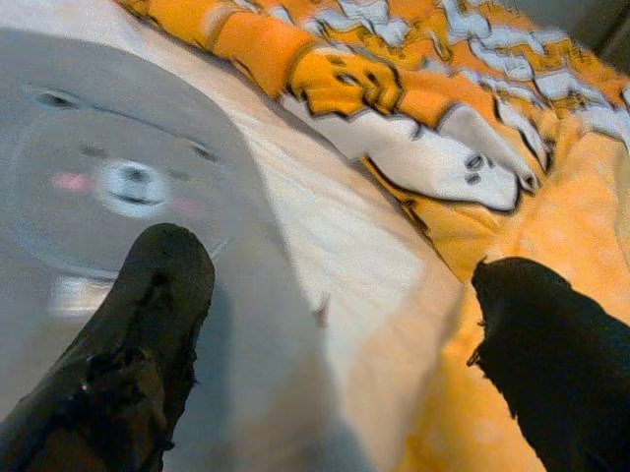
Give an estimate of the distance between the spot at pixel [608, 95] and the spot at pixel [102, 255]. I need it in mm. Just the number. 808
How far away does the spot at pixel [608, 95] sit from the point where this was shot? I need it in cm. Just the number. 66
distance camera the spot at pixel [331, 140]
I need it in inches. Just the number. 16
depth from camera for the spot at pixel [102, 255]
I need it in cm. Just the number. 12
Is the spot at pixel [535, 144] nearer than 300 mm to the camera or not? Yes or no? no
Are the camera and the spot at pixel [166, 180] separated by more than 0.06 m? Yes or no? yes
